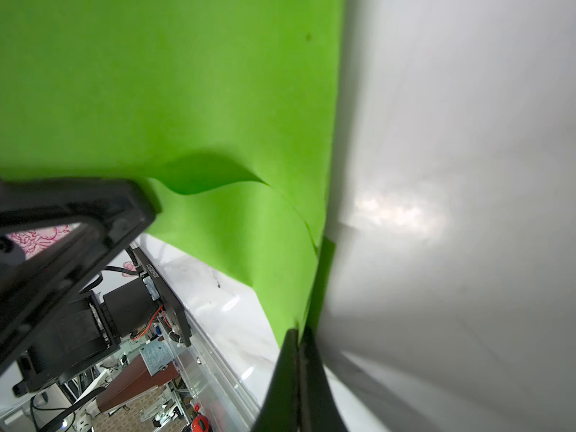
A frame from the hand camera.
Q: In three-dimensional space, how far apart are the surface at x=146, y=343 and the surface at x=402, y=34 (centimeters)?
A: 85.9
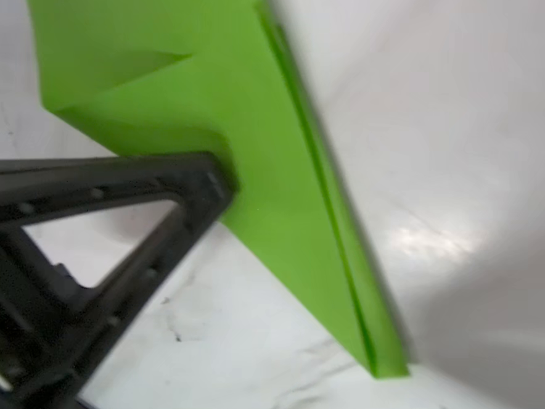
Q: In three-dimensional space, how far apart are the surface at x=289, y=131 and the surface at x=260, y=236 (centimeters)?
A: 3.7
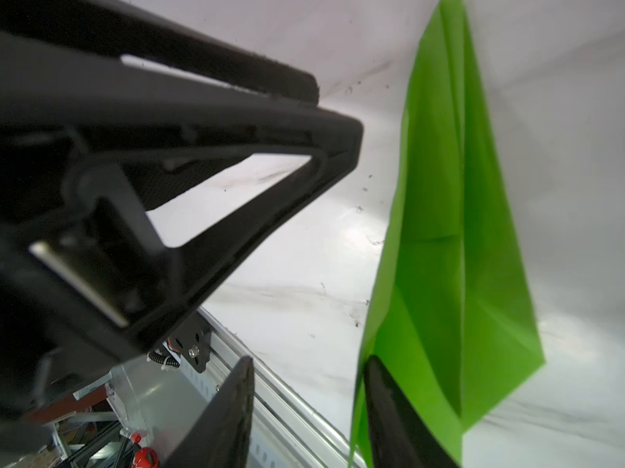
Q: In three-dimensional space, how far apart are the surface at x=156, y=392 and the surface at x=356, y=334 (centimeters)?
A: 43.8
